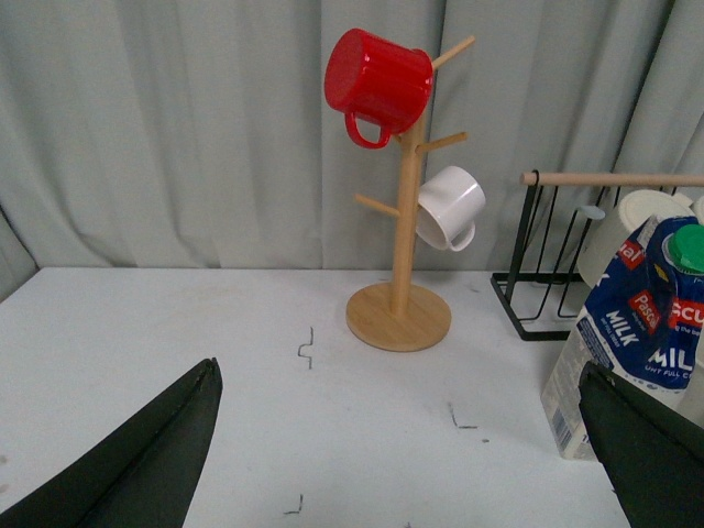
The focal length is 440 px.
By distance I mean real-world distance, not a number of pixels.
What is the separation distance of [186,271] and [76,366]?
20.0 cm

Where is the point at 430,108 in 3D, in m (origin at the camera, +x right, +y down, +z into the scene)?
(0.085, -0.176, 0.473)

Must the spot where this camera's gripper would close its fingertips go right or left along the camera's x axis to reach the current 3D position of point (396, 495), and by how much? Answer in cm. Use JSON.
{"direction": "right", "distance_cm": 2.6}

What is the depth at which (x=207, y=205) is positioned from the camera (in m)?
0.54

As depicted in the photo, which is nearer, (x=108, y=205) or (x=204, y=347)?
(x=204, y=347)

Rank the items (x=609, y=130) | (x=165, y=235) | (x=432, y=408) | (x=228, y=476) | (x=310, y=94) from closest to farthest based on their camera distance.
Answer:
(x=228, y=476)
(x=432, y=408)
(x=310, y=94)
(x=609, y=130)
(x=165, y=235)

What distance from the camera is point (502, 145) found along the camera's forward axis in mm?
500

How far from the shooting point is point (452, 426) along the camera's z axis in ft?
1.29

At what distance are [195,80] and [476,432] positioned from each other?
43.4 centimetres

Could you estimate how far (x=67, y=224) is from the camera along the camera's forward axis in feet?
1.83

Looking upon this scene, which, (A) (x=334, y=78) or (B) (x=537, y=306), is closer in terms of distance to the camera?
(A) (x=334, y=78)

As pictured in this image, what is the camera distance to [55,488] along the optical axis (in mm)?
63

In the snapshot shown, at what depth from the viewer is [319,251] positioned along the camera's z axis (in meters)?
0.59

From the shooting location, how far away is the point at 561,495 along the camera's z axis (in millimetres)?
338

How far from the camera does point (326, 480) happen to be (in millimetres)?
346

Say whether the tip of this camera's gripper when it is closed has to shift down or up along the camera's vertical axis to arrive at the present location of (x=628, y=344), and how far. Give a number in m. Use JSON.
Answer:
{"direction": "down", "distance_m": 0.030}

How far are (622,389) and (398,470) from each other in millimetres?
302

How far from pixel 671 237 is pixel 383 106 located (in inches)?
8.77

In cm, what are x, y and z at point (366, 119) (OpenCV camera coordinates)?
(1.3, -12.6, 36.6)

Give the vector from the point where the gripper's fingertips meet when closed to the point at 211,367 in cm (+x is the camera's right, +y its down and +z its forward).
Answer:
(-3.9, 0.0, -0.7)

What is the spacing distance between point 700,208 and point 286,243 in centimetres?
45.5

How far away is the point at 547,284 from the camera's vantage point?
0.60m

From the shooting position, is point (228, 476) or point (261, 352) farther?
point (261, 352)

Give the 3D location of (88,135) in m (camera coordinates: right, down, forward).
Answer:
(-0.292, -0.150, 0.483)

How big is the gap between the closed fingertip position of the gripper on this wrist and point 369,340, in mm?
382

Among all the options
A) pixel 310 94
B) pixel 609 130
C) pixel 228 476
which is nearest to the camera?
pixel 228 476

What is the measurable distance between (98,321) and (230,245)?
0.18m
